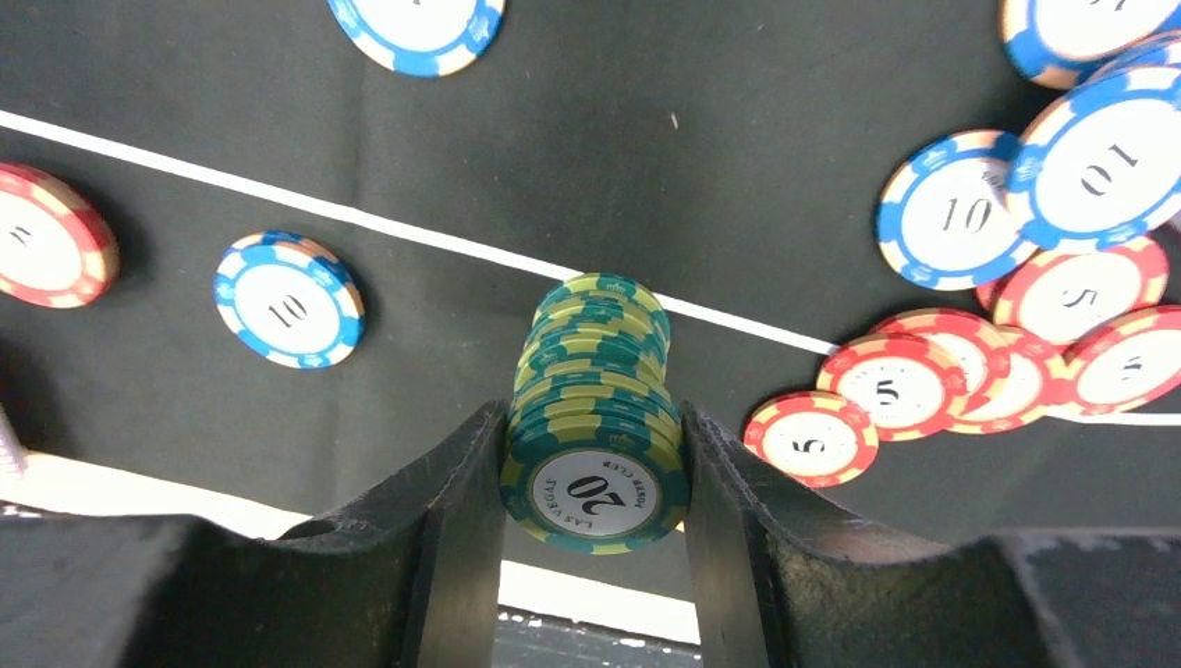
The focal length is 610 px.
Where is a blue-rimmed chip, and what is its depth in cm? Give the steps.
Pixel: (424, 38)
Edges: (353, 38), (492, 38)
Span in the image = 492 - 353 = 139 px
Physical span ≈ 3.1 cm
Depth = focal length · physical span / span in the image = 610 · 3.1 / 139 = 13.6 cm
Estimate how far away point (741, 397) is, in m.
0.19
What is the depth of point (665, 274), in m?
0.17
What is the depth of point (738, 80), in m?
0.14
